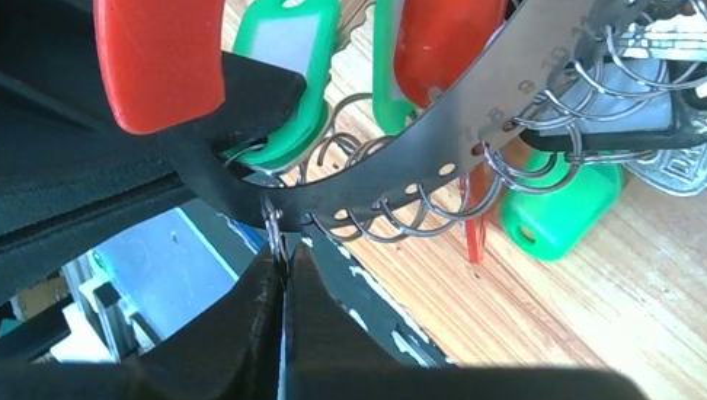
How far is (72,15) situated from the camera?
12.5 cm

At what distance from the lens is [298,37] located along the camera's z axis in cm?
12.3

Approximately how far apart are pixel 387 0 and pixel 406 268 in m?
0.126

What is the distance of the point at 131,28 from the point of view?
0.075m

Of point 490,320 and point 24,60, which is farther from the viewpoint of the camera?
point 490,320

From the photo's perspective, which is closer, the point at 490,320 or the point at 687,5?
the point at 687,5

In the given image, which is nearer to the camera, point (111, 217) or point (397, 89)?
point (111, 217)

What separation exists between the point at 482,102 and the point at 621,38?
0.035 metres

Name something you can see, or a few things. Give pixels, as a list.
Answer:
- keyring [560,13]

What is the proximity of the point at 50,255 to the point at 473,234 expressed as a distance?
120 mm

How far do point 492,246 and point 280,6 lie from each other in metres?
0.104

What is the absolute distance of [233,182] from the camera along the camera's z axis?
0.112 m

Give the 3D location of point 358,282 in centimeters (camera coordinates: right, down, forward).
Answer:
(0.2, 3.6, 27.5)

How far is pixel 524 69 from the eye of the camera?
107mm

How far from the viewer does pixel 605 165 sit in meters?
0.141

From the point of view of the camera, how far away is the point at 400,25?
134mm

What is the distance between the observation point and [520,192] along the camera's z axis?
152 mm

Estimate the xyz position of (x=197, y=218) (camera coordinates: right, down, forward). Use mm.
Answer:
(-97, 11, 383)
